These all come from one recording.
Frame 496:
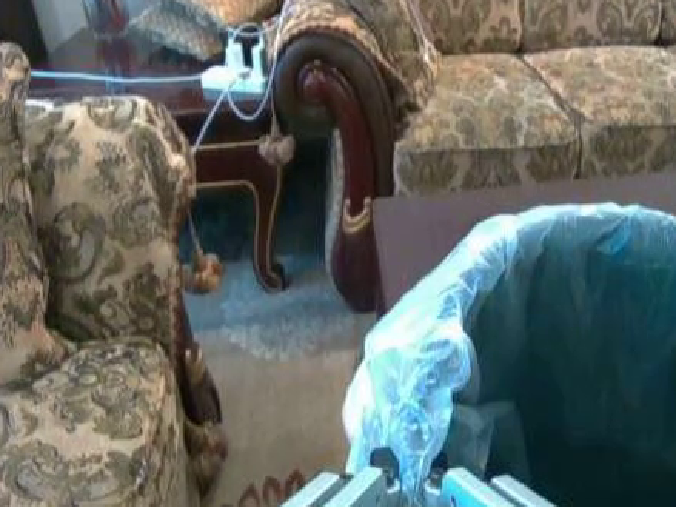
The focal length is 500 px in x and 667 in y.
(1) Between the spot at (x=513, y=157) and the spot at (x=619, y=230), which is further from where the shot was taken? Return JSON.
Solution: {"answer": "spot at (x=513, y=157)"}
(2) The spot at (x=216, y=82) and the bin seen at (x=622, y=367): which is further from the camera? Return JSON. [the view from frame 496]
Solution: {"answer": "spot at (x=216, y=82)"}
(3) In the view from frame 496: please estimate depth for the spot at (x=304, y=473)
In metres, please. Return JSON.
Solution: {"answer_m": 1.22}
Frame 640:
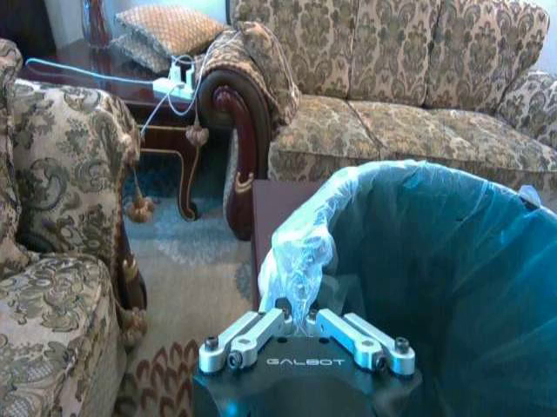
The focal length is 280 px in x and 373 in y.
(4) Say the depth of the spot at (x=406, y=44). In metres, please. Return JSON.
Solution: {"answer_m": 1.78}
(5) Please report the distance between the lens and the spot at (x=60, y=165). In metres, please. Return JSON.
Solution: {"answer_m": 0.69}
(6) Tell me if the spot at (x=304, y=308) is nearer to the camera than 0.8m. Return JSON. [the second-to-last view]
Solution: {"answer": false}
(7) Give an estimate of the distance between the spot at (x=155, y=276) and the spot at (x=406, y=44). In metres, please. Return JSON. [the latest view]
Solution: {"answer_m": 1.77}
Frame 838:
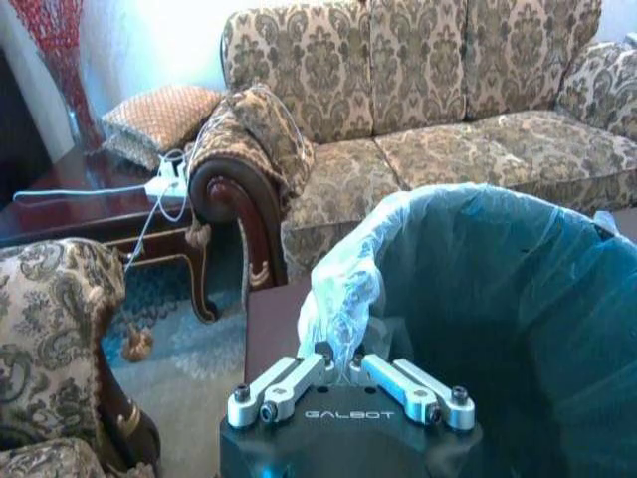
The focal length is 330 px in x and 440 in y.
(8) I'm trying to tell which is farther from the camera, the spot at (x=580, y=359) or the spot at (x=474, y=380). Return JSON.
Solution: {"answer": "spot at (x=474, y=380)"}
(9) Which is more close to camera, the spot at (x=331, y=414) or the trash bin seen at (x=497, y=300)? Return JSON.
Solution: {"answer": "spot at (x=331, y=414)"}
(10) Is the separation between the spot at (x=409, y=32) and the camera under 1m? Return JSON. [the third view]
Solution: {"answer": false}
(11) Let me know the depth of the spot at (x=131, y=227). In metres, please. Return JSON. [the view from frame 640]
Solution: {"answer_m": 1.44}
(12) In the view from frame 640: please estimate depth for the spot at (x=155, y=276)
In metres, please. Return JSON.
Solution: {"answer_m": 1.28}
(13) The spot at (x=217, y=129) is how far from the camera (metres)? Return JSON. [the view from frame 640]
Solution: {"answer_m": 1.34}
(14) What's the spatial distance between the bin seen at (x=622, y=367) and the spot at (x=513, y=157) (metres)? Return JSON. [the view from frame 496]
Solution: {"answer_m": 1.22}
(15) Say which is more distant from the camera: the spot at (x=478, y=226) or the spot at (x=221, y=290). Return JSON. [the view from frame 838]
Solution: {"answer": "spot at (x=221, y=290)"}
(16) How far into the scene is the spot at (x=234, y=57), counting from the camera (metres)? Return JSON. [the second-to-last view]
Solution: {"answer_m": 1.22}
